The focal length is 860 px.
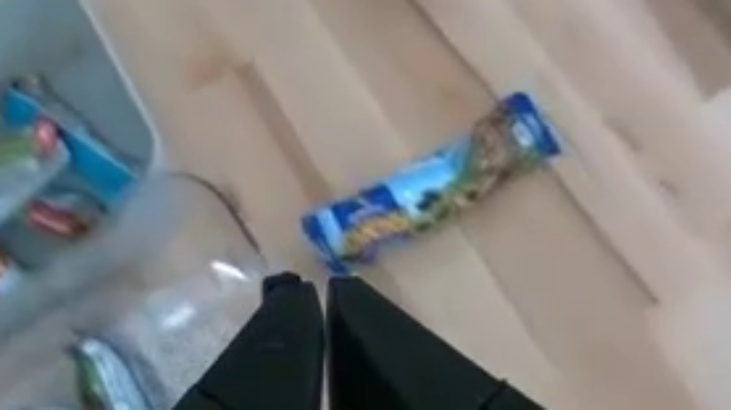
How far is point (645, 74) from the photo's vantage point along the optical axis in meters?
0.450

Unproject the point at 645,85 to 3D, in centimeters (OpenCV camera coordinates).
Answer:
(13.8, -6.0, 44.8)

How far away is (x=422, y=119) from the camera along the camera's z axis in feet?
1.493

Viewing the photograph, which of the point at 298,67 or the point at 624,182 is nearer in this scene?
the point at 624,182

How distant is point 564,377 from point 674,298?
63mm

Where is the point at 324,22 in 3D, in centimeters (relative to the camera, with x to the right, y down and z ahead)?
(-2.4, -10.2, 47.8)

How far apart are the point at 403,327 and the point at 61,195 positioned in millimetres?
381

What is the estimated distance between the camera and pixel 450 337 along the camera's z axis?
422mm

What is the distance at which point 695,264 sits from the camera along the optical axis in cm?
42.1

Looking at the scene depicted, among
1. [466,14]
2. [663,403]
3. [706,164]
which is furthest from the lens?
[466,14]

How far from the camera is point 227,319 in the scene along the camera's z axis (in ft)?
1.410

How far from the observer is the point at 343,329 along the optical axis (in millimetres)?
92

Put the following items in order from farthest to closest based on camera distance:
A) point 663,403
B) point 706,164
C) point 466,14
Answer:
point 466,14
point 706,164
point 663,403

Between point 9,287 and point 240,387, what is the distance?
1.262 feet

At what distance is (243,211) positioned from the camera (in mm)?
450

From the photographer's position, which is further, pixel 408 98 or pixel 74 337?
pixel 408 98

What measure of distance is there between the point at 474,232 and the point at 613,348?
82 millimetres

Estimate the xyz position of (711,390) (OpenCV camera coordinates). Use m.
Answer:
(0.151, 0.082, 0.405)

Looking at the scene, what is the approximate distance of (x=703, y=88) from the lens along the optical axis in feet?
1.460

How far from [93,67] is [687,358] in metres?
0.338

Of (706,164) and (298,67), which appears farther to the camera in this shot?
(298,67)

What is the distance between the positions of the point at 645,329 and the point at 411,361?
0.356 m

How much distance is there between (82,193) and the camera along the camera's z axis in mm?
432
